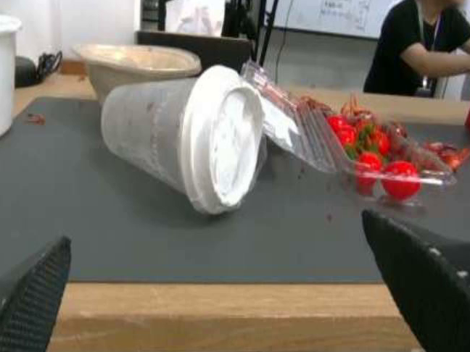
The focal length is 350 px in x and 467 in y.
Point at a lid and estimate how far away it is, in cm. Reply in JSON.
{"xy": [222, 118], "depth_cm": 26.0}
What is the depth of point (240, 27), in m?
2.161
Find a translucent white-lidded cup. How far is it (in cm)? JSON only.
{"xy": [191, 132], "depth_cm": 24.7}
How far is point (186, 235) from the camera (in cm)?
27.7
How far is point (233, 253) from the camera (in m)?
0.264
